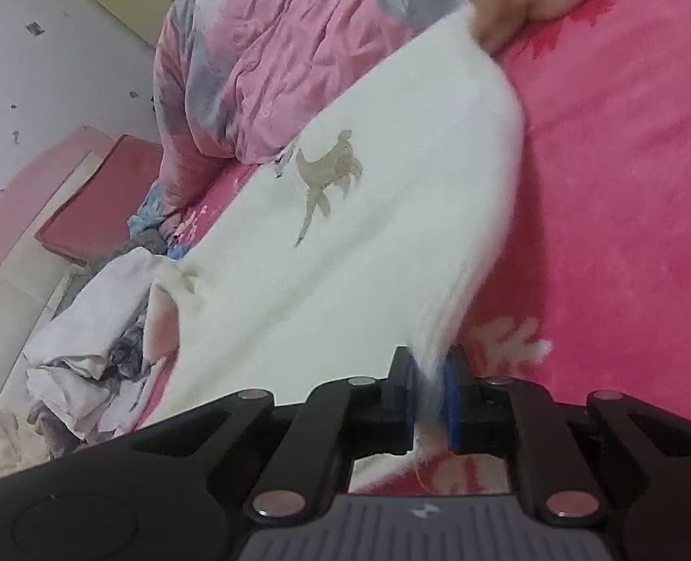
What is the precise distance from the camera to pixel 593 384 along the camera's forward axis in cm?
15.3

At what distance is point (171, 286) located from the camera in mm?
598

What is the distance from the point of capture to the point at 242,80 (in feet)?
2.901

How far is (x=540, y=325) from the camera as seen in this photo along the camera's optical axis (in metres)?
0.189

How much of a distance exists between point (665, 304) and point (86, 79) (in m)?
2.340

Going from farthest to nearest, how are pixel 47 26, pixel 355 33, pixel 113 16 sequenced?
pixel 113 16, pixel 47 26, pixel 355 33

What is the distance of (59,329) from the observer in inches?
29.94

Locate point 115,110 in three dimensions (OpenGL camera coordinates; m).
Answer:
(-1.039, 0.713, -1.939)

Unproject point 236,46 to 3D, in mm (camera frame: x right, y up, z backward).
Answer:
(-227, 449, -883)

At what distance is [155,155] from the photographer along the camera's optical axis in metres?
1.734

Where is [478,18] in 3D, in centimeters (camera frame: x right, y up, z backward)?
(10.4, 21.5, -35.7)

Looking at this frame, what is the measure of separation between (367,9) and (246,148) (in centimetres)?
50.2

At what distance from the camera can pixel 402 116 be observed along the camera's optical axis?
0.397 meters

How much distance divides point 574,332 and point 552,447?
0.118 m

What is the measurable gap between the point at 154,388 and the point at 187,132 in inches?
28.17

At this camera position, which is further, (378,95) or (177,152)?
(177,152)

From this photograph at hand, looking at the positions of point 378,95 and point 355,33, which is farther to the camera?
point 355,33

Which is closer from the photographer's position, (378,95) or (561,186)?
(561,186)

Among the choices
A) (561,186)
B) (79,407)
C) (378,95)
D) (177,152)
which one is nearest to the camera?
(561,186)

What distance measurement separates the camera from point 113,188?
1.569 meters

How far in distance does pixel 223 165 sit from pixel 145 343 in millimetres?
721

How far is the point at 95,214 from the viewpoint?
4.850 ft

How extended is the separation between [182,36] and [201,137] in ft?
0.802
